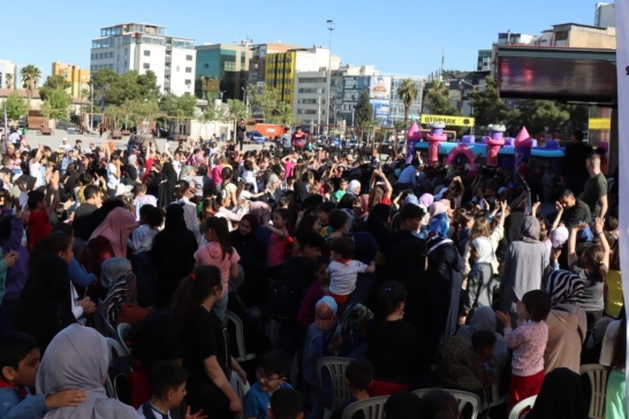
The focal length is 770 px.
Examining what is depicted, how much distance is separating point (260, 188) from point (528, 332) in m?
11.7

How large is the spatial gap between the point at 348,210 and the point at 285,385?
5.22 m

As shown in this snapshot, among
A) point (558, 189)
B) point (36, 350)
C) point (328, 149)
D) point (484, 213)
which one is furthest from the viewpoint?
point (328, 149)

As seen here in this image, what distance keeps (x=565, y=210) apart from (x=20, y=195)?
7812mm

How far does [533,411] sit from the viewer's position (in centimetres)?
393

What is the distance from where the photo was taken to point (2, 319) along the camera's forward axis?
6170 mm

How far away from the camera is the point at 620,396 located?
5.07 metres

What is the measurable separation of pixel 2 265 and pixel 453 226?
5.74 m

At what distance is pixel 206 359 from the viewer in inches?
169

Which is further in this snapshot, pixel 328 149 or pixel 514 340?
pixel 328 149

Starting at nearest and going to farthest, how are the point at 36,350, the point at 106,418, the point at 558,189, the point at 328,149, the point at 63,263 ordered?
1. the point at 106,418
2. the point at 36,350
3. the point at 63,263
4. the point at 558,189
5. the point at 328,149

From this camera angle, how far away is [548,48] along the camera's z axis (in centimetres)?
1186

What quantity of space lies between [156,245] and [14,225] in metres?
1.28

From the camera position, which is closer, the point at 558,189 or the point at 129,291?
the point at 129,291

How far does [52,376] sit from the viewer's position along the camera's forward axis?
2.91 m

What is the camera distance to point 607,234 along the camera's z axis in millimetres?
7301

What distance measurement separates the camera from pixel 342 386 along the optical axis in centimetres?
533

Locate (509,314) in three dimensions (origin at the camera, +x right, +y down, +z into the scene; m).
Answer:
(1.75, 0.95, 6.92)

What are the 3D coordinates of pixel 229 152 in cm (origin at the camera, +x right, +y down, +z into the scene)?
(-256, -172, 2311)

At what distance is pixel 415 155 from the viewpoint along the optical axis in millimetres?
23082

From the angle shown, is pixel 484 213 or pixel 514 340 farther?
pixel 484 213

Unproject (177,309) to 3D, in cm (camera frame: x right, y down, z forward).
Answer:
(-78, 57, 438)

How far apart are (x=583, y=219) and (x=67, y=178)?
9163 millimetres
